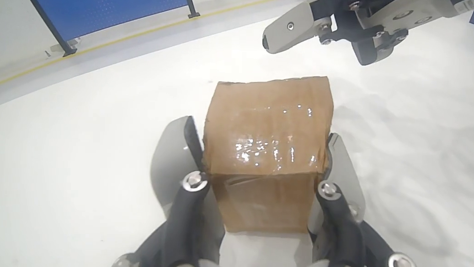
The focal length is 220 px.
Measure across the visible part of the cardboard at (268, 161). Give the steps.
Actual size ~ 10.0 cm
Opposite edges: (268, 82), (268, 231)
Size in the image = 231 - 82 = 149 px
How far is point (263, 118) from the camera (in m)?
0.123
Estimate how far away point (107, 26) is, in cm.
234.6
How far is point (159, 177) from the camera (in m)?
0.096
